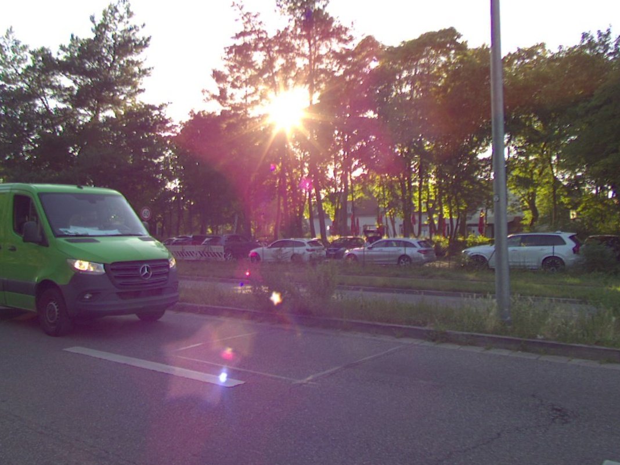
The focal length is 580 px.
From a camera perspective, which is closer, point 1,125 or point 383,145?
point 1,125

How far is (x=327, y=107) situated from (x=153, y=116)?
12.6 meters

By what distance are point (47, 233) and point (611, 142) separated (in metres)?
30.8

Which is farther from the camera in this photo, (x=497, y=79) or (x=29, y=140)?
(x=29, y=140)

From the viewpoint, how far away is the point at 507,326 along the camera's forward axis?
7.82m

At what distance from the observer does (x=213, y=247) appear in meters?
33.3

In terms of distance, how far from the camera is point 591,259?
23290mm

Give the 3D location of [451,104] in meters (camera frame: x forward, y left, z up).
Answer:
(39.78, -9.38, 8.33)

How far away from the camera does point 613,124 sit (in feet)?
97.2

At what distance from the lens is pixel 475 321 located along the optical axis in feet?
25.5

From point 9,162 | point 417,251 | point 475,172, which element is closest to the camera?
point 417,251

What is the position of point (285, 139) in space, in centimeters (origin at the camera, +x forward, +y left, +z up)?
(4128, 177, 649)

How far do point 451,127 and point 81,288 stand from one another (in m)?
33.3

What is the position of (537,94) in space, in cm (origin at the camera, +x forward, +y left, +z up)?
(4473, -1673, 1000)

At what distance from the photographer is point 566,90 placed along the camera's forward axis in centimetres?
3725

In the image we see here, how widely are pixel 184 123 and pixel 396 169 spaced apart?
86.4 feet

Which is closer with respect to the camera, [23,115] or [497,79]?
[497,79]

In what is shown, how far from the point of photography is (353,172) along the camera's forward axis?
39.4 metres

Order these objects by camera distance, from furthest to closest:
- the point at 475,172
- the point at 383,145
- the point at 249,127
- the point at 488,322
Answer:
the point at 249,127, the point at 383,145, the point at 475,172, the point at 488,322

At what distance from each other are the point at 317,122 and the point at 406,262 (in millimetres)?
16401

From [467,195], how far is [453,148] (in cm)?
594

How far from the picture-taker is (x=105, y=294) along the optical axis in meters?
8.79

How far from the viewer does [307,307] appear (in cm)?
905
